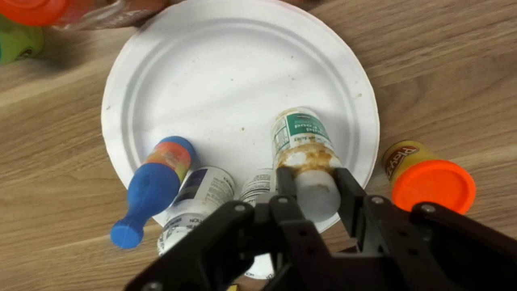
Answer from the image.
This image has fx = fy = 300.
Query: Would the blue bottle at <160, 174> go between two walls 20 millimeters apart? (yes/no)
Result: no
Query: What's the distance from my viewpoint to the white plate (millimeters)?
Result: 227
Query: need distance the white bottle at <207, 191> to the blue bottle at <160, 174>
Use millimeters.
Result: 42
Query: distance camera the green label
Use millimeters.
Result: 204
